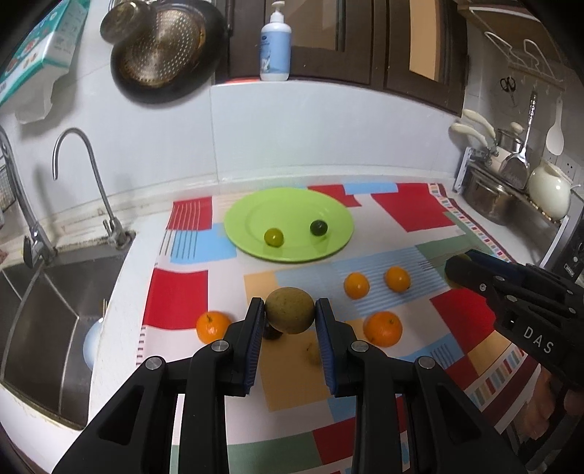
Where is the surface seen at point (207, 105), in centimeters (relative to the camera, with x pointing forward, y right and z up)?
(33.6, -15.2, 26.4)

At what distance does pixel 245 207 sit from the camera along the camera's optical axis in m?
0.407

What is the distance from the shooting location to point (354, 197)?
479 mm

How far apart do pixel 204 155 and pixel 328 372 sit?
1.438 feet

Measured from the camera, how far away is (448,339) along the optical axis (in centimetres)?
21.4

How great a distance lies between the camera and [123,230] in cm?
38.1

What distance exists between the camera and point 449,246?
0.359 meters

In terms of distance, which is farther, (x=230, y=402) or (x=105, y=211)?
(x=105, y=211)

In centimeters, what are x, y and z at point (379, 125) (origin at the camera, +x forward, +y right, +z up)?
(43.2, 20.7, 28.1)

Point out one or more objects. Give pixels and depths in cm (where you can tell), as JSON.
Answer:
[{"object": "sink", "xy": [43, 313]}, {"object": "pump bottle", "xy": [276, 47]}, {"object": "pan", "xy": [164, 50]}, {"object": "green plate", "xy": [255, 208], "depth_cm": 41.3}, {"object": "dull yellow-brown fruit", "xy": [289, 310], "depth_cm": 11.1}, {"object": "cloth", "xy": [412, 211], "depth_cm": 45.0}]

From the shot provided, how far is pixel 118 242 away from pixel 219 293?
0.276m

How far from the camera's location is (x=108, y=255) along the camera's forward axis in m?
0.340

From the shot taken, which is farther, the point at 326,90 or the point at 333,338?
the point at 326,90

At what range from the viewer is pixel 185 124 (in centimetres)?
34.7

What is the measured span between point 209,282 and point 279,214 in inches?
7.34

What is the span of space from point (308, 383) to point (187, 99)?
472 millimetres

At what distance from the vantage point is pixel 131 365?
18.1 cm

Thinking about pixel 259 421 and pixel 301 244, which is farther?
pixel 301 244
